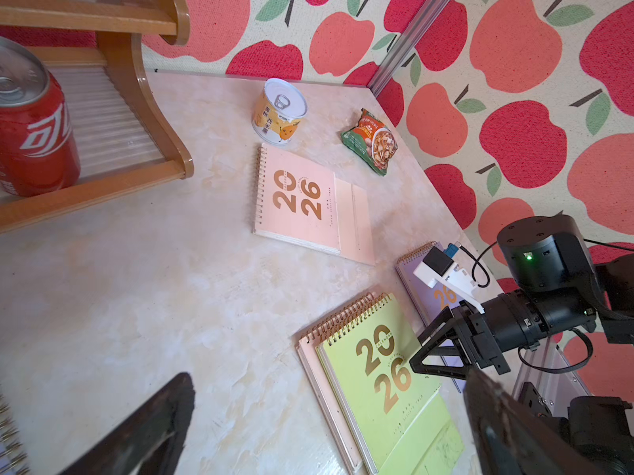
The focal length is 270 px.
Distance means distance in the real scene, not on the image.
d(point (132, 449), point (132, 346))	22 centimeters
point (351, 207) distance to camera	48 centimeters
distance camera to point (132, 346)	25 centimeters
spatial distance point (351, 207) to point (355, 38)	40 centimeters
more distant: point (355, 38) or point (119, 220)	point (355, 38)
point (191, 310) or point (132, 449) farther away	point (191, 310)
